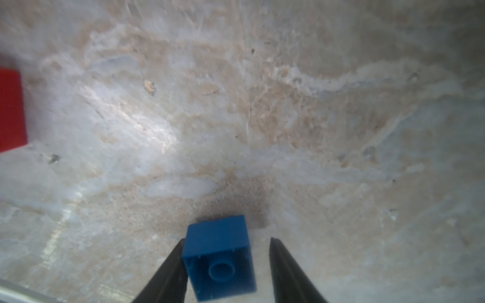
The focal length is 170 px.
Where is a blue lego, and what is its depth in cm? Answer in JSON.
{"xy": [216, 253], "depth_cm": 8.2}
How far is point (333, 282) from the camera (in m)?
0.12
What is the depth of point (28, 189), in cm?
8.8
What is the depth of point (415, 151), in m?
0.09
